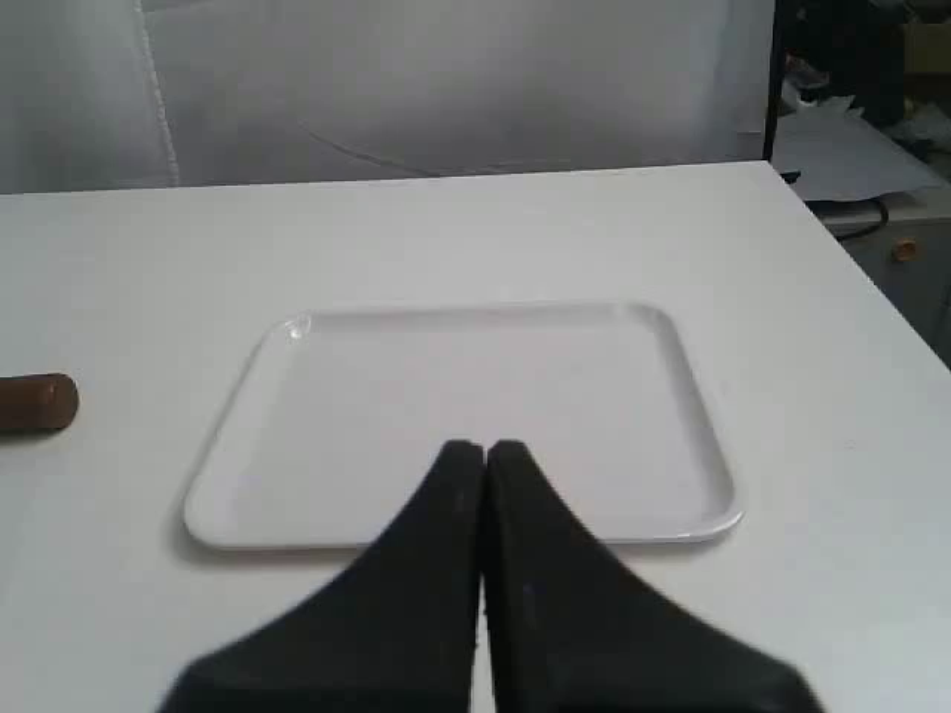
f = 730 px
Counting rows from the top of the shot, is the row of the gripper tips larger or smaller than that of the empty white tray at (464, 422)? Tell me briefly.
The row number is larger for the gripper tips.

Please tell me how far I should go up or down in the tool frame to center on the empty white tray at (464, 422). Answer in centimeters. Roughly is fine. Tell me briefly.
You'd move 12 cm down.

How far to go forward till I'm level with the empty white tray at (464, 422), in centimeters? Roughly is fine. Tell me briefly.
Approx. 26 cm.

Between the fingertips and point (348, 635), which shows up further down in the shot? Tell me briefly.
Point (348, 635) is further down in the shot.

